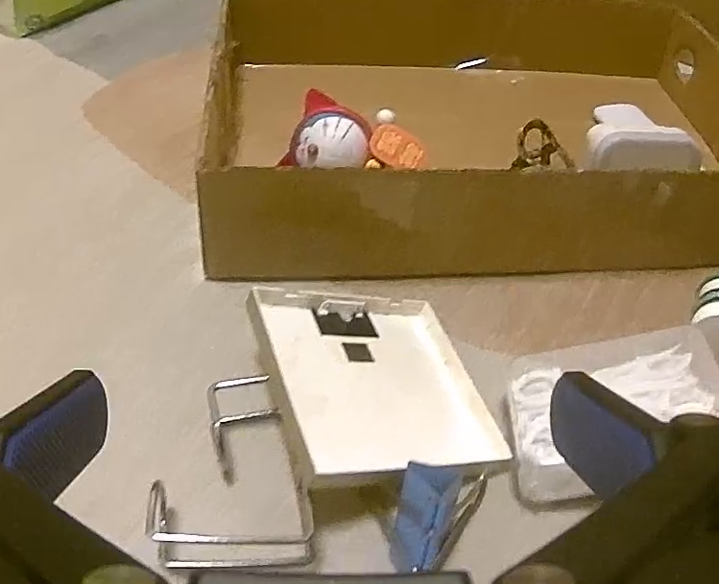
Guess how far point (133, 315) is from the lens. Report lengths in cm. 31.0 centimetres or so.
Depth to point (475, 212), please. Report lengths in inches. Somewhere near 12.3 inches.
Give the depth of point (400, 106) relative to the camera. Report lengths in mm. Point (400, 106) sits about 445 millimetres away.
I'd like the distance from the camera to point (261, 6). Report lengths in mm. Its depth is about 437 millimetres.
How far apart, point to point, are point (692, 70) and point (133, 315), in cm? I get 40.5 centimetres.
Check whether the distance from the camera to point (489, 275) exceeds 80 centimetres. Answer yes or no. no
